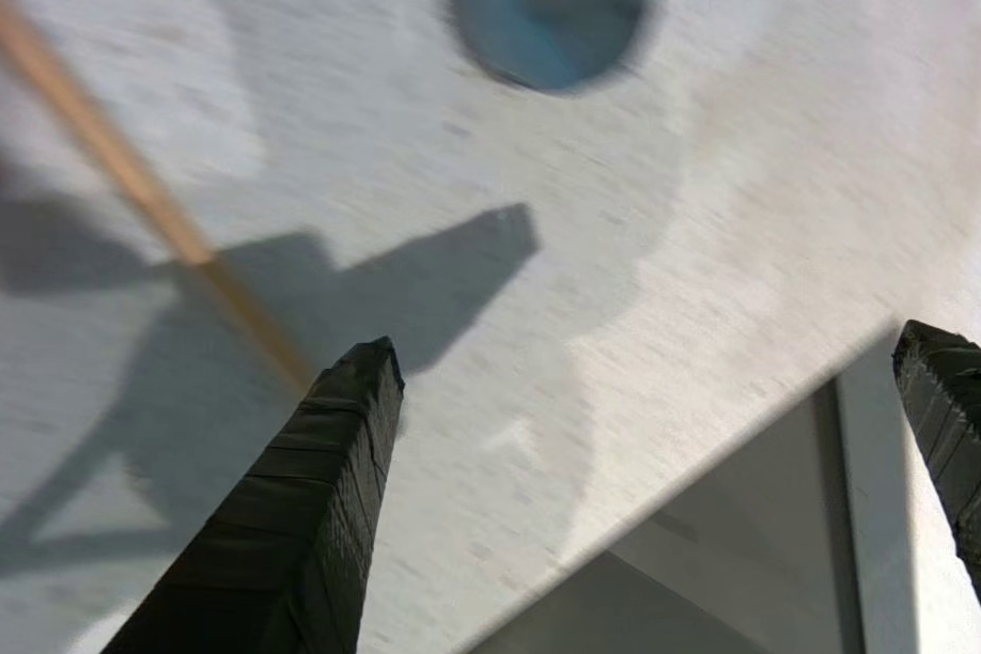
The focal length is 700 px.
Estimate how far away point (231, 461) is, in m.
0.162
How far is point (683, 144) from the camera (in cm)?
21.3
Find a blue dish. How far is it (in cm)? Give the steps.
Location: (546, 39)
Opposite edges: (464, 47), (633, 47)
Span in pixels = 633 - 464 = 169 px
Physical span ~ 4.2 cm
Distance from the camera = focal length * physical span / span in pixels = 700 * 4.2 / 169 = 17.4 cm
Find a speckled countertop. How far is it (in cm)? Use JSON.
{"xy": [644, 213], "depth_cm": 21.0}
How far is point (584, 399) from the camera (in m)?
0.214
